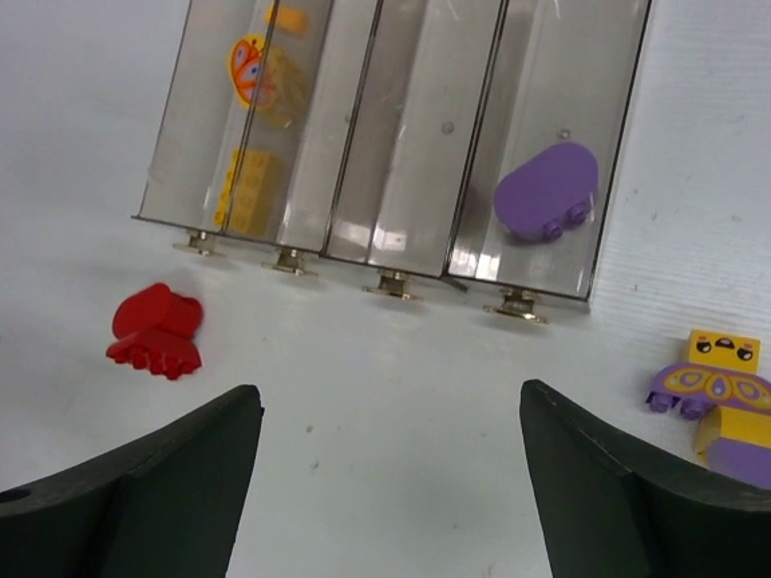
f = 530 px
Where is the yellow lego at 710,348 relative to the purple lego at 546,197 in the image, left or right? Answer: right
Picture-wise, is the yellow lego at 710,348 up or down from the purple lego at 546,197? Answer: down
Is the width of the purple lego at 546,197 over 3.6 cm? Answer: yes
